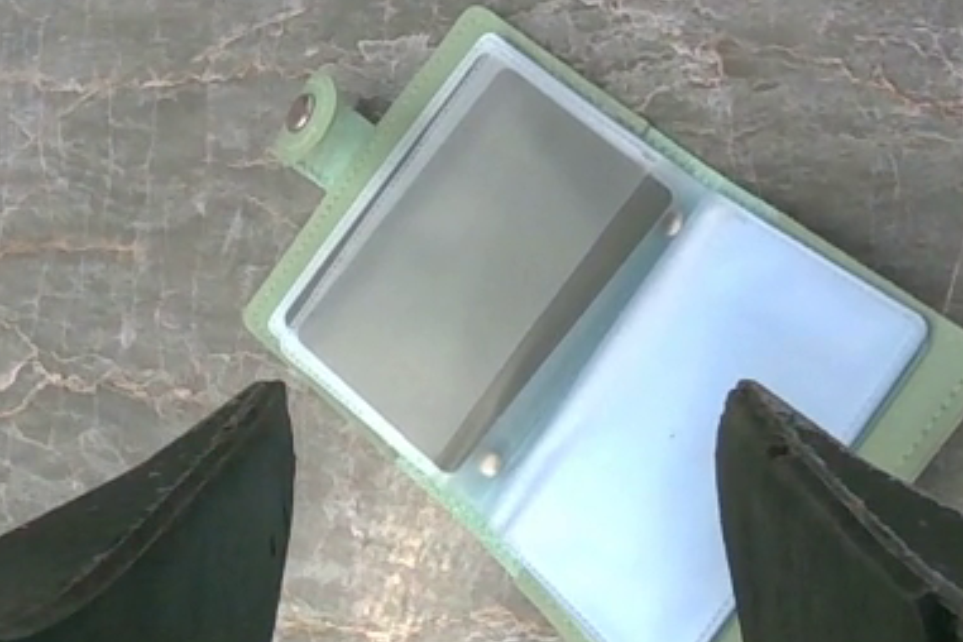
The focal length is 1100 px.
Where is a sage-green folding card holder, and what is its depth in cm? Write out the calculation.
Position in the image: (478, 425)
Edge pixels: (442, 501), (701, 165)
Apparent size = √((701 - 442)² + (501 - 165)²) = 424 px
True size ≈ 10.1 cm
Distance from the camera = focal length · true size / apparent size = 1100 · 10.1 / 424 = 26.2 cm
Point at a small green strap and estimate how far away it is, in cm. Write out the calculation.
Position in the image: (322, 137)
Edge pixels: (297, 171), (342, 104)
Apparent size = √((342 - 297)² + (171 - 104)²) = 81 px
True size ≈ 2.1 cm
Distance from the camera = focal length · true size / apparent size = 1100 · 2.1 / 81 = 28.5 cm
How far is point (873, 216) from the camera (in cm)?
24.8
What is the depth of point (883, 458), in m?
0.207
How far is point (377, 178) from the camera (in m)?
0.276
